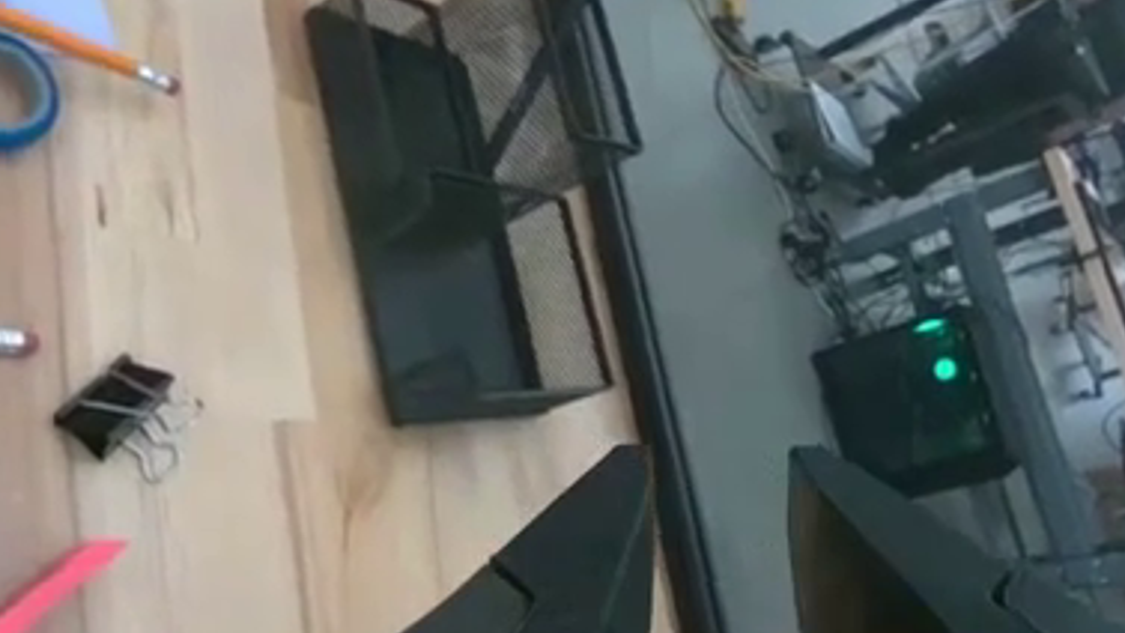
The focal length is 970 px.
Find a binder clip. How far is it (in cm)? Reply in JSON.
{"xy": [126, 413], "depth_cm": 31.7}
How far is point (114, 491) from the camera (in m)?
0.318
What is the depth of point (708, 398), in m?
2.400
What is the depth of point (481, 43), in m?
0.475
